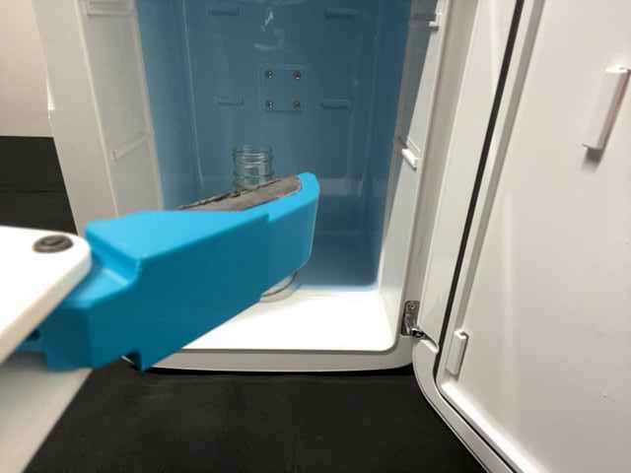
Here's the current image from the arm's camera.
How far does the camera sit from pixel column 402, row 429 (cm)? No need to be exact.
33 cm
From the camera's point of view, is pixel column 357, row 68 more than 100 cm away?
no
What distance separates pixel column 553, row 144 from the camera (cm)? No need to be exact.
21 cm
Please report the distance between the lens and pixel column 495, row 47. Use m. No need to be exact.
0.23 m
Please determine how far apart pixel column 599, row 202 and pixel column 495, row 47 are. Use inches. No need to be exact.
4 in
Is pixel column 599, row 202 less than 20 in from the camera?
yes
